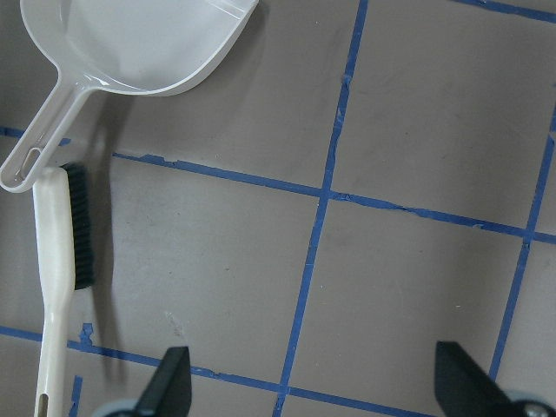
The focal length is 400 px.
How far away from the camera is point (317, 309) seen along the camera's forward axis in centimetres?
47.4

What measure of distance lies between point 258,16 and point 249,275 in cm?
29.6

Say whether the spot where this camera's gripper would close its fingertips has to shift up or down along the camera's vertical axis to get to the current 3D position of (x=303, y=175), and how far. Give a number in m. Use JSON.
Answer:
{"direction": "up", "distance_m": 0.096}

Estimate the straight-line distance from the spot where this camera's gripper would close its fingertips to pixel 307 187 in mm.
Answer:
315

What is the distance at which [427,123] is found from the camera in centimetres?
45.4

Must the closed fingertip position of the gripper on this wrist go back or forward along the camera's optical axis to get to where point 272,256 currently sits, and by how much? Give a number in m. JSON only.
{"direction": "forward", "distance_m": 0.311}

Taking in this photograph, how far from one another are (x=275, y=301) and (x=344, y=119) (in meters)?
0.23

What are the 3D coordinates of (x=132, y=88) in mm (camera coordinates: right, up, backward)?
(-166, 136, -457)

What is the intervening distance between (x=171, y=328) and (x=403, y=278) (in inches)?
11.00

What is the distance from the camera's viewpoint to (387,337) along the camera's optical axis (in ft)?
1.55

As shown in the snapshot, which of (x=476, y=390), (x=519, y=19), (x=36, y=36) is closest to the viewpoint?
(x=476, y=390)

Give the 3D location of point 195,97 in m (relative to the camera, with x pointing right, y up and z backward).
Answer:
(-0.097, 0.127, -0.462)

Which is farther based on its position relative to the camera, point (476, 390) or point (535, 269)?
point (535, 269)

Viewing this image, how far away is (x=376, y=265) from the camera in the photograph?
46.8 cm

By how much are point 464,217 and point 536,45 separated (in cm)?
20.5

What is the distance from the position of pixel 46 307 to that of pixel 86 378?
0.397 feet

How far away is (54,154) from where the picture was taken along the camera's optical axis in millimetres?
471

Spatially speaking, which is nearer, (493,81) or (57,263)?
(57,263)

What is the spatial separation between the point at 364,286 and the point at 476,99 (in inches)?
9.65

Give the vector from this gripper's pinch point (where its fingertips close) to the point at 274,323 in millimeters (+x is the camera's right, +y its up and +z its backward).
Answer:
(-19, -78, -317)

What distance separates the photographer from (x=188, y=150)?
1.529 feet

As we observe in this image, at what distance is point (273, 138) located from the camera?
0.46 meters

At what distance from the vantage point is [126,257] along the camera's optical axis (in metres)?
0.48

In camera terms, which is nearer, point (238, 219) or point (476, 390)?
point (476, 390)

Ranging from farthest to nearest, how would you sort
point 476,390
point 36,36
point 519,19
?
point 519,19, point 36,36, point 476,390

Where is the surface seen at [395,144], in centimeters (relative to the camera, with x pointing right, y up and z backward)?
(13.1, 7.2, -45.7)

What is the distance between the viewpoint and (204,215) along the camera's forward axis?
470 millimetres
